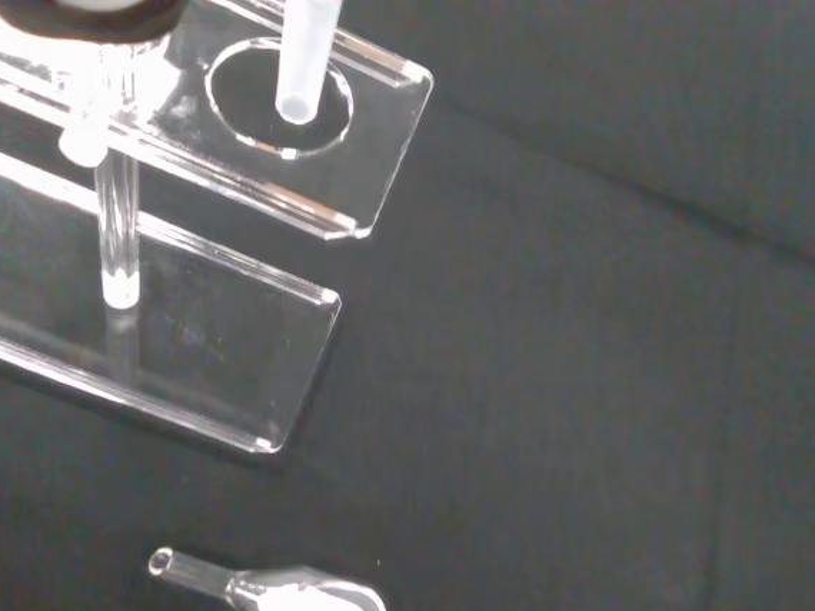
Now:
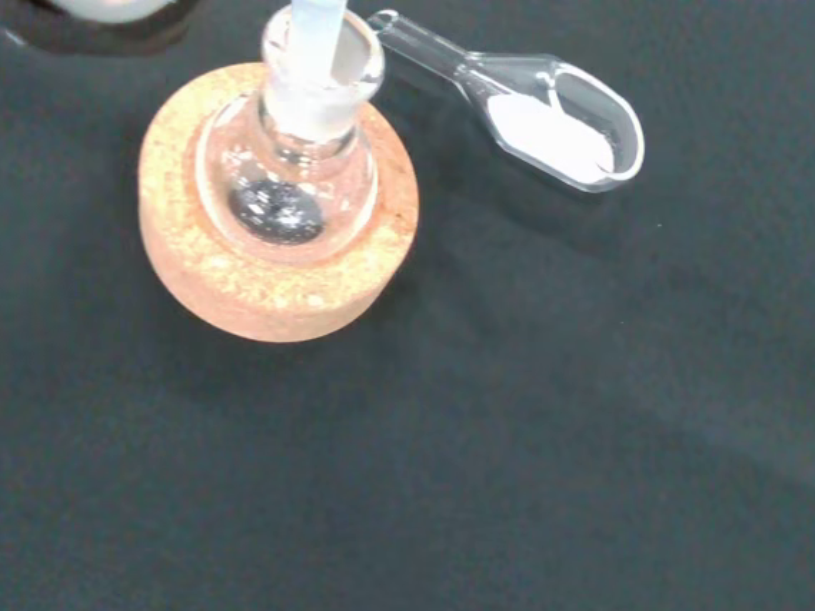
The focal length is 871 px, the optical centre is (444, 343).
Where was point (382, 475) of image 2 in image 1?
out of view
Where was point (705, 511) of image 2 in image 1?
out of view
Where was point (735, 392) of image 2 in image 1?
out of view
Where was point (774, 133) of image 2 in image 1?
[517, 569]
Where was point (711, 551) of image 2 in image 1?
out of view
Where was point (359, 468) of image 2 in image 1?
out of view
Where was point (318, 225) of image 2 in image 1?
out of view
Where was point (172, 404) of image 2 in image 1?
out of view
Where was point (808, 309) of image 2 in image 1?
out of view
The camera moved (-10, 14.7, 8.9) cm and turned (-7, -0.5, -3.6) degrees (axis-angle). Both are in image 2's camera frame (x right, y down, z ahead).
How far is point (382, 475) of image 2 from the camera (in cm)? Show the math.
Same point in image 1: out of view, so can't triangulate
Estimated depth ~ 26.3 cm
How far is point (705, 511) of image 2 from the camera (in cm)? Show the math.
Same point in image 1: out of view, so can't triangulate
Estimated depth ~ 29.6 cm
